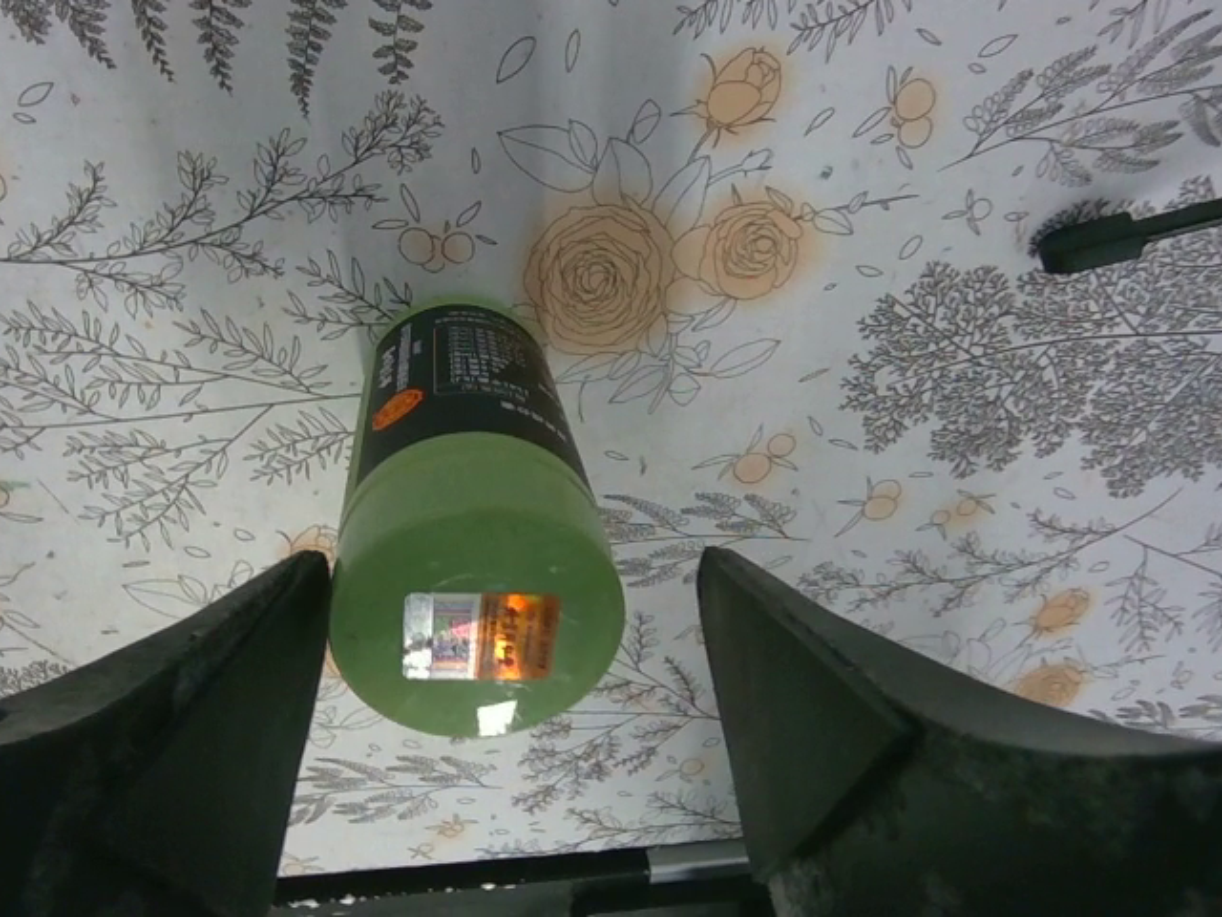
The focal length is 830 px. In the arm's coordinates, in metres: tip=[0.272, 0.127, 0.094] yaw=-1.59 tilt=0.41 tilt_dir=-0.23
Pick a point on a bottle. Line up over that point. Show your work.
Bottle: at (474, 554)
Spot straight below the gripper: (513, 569)
Error right in the image ~ -0.007 m
Error up in the image ~ 0.014 m
Image right, in the arm's axes = (cos(yaw), sin(yaw)) = (cos(-1.59), sin(-1.59)) = (-0.019, -1.000)
Image up, in the arm's axes = (-sin(yaw), cos(yaw)) = (1.000, -0.019)
Move = error right * image right + error up * image up = -0.007 * (-0.019, -1.000) + 0.014 * (1.000, -0.019) = (0.014, 0.007) m
Target = tip + move = (0.272, 0.127) + (0.014, 0.007) = (0.286, 0.134) m
Length of the move = sqrt(0.014**2 + 0.007**2) = 0.016 m
Lined up before the move (within 0.02 m)? 0.016 < 0.02, so yes
